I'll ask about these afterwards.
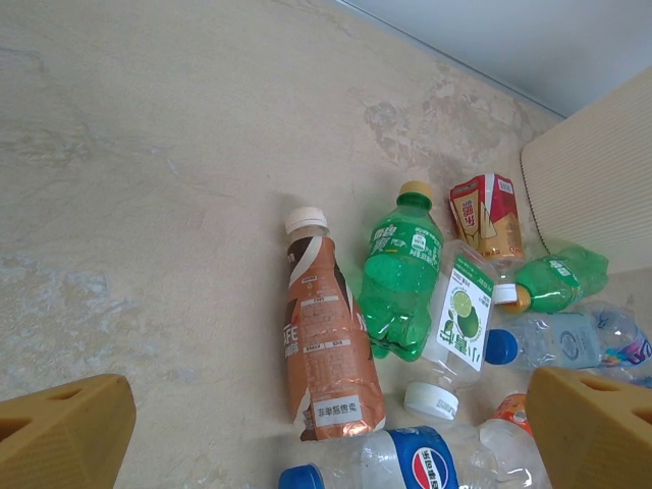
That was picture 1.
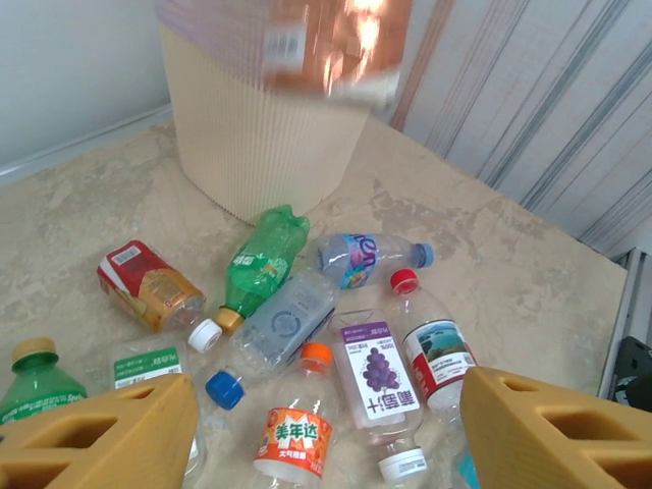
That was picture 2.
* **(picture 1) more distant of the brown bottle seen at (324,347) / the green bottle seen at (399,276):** The green bottle.
